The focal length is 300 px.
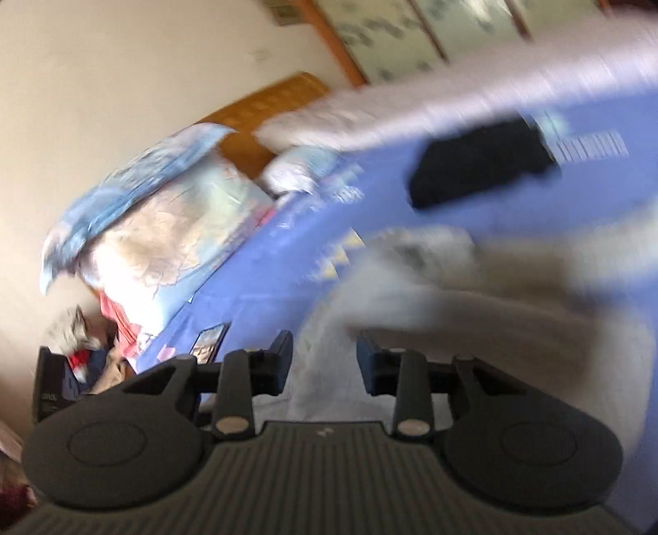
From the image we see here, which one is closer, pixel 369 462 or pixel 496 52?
pixel 369 462

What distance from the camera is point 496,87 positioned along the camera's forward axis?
0.603 m

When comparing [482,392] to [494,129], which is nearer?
[482,392]

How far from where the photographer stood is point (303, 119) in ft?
3.977

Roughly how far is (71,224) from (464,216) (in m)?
0.844

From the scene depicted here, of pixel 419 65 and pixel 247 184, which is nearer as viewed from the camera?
pixel 247 184

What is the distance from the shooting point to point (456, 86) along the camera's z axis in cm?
79.4

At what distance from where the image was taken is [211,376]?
87 millimetres

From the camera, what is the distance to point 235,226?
2.728ft

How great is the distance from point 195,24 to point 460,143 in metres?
1.583

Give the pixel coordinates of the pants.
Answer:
(473, 296)

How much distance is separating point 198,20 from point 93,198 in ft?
4.202

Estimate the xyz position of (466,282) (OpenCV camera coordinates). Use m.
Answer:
(0.135, 0.016, 0.271)

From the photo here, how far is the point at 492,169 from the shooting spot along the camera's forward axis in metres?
0.410

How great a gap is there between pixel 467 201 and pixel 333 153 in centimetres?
70.7

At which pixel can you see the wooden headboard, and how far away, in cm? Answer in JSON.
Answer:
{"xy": [267, 111], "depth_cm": 134.1}

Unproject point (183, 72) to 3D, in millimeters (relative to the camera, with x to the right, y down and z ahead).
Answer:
(-670, -919, 1143)

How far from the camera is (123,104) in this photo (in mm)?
961

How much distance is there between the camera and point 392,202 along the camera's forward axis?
58.5cm

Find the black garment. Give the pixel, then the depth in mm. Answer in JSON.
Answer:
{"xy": [481, 165], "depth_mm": 418}

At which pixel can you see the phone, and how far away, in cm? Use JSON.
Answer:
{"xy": [210, 340], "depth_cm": 54.7}
